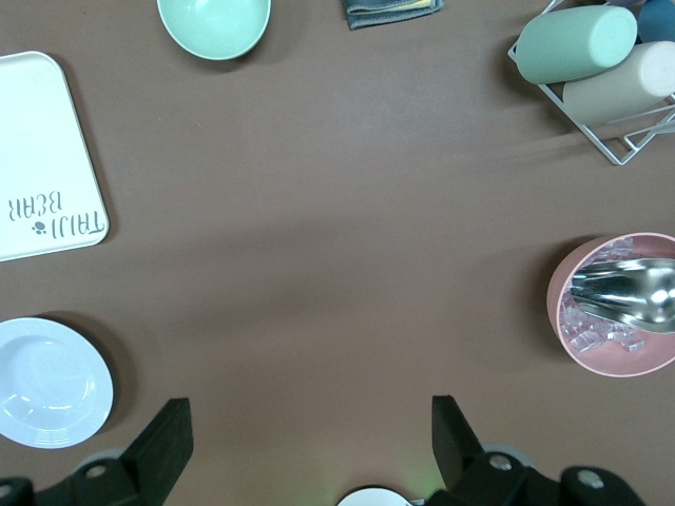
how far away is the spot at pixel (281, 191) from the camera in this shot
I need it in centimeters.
The camera is 58.3 centimeters from the spot at pixel (281, 191).

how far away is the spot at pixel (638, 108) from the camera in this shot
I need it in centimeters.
The camera is 43.1 centimeters from the spot at pixel (638, 108).

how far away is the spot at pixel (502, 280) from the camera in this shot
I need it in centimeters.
The camera is 60.8 centimeters from the spot at pixel (502, 280).

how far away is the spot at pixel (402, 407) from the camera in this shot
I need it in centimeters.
The camera is 65.6 centimeters from the spot at pixel (402, 407).

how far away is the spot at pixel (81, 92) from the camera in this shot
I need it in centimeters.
The camera is 55.5 centimeters from the spot at pixel (81, 92).

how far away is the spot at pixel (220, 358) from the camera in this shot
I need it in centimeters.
The camera is 64.2 centimeters from the spot at pixel (220, 358).

